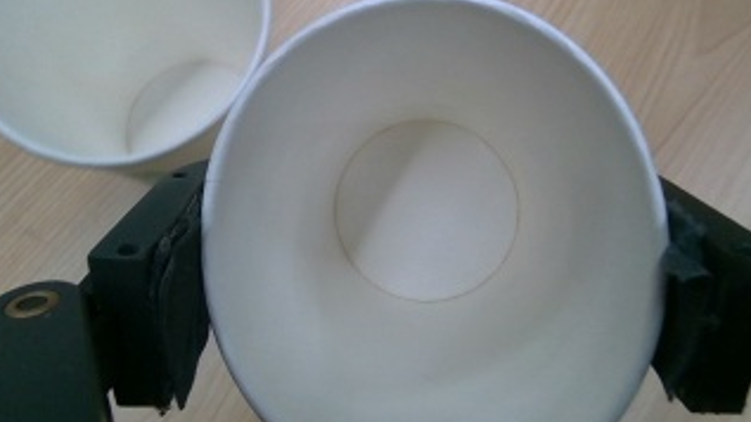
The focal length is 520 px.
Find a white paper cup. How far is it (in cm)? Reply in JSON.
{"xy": [434, 221], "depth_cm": 12.7}
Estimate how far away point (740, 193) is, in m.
0.196
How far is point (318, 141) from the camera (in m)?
0.105
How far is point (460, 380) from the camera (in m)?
0.094
